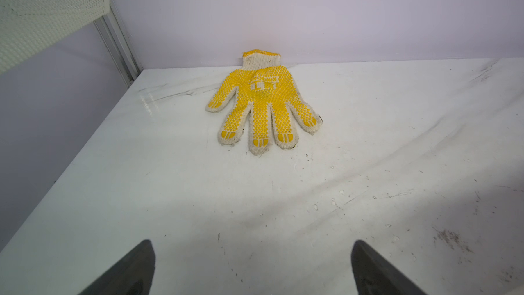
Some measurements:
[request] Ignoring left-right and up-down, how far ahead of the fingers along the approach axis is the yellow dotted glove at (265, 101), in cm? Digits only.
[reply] 23.0
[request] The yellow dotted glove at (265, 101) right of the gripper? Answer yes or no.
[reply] yes
